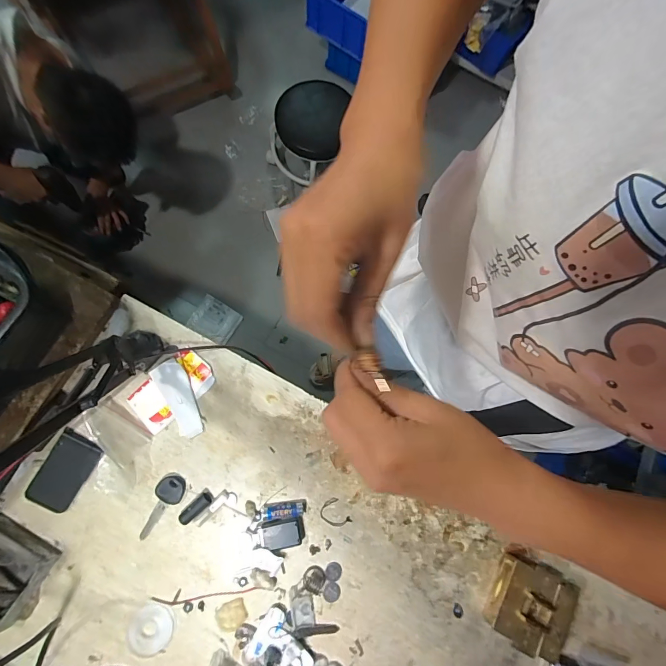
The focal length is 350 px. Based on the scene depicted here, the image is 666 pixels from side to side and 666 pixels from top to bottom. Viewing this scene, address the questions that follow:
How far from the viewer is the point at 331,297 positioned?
165mm

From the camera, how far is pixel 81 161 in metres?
0.833

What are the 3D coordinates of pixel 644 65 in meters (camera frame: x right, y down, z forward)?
(0.107, -0.092, 0.121)

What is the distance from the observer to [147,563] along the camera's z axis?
0.405 metres

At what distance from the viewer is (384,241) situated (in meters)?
0.174

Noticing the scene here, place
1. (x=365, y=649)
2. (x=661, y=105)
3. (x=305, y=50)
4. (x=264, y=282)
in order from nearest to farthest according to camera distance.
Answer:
(x=661, y=105) < (x=365, y=649) < (x=264, y=282) < (x=305, y=50)

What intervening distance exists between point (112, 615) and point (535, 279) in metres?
0.534

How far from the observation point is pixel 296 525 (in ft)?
1.374

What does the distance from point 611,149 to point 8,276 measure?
48.7 centimetres

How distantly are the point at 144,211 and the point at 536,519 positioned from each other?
1459 mm

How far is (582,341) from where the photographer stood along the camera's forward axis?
185 millimetres

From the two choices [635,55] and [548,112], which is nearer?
[635,55]

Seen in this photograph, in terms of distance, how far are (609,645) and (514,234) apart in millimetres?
542

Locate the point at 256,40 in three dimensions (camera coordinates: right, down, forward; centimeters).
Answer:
(-33.0, -125.5, 151.5)

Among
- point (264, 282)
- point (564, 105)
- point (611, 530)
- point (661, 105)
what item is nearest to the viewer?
point (661, 105)

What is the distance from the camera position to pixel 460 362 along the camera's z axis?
0.339 m

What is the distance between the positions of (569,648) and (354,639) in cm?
25.5

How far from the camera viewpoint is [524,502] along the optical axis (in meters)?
0.186

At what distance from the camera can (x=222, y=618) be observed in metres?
0.399

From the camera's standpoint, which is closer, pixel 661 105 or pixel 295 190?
pixel 661 105

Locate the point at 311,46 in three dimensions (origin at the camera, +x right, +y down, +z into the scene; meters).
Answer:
(-0.096, -1.253, 1.542)

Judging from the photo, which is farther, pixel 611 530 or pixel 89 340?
pixel 89 340

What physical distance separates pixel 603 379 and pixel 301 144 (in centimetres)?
118.8
